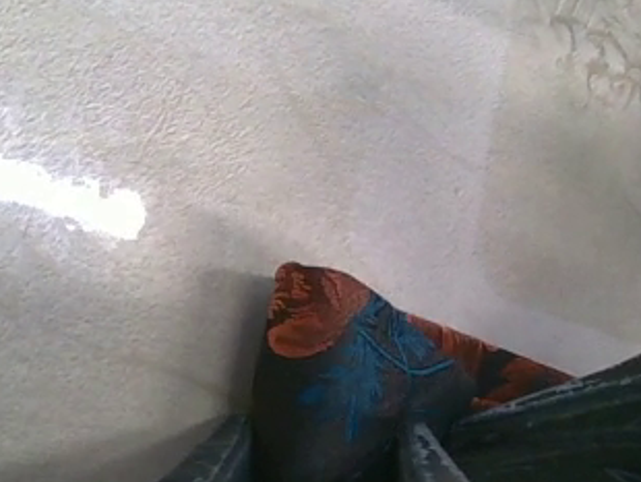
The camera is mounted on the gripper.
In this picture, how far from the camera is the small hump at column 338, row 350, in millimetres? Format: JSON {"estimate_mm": 141}
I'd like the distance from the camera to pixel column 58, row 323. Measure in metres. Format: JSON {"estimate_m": 0.13}
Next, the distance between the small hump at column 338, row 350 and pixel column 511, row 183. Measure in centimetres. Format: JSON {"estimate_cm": 9}
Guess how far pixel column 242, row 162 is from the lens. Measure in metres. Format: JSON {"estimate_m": 0.15}
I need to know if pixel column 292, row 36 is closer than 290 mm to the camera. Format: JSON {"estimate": true}
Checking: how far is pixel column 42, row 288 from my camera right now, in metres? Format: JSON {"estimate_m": 0.13}
